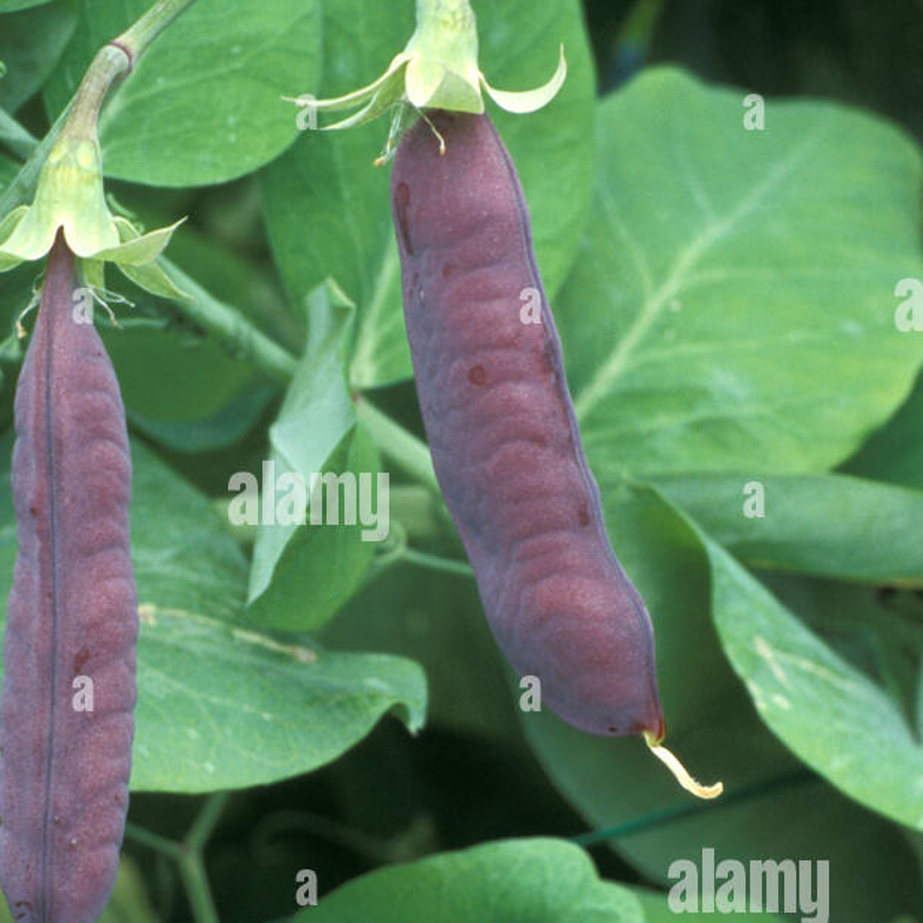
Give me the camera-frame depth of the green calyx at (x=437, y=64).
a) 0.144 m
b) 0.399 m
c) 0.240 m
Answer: c
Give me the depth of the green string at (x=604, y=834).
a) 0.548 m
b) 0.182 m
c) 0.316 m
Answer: c
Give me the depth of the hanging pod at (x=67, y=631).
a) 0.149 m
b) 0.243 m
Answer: b
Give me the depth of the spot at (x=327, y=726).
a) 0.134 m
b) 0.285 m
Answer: b
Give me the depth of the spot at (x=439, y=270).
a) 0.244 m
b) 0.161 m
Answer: a
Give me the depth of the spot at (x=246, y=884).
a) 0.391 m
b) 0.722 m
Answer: a
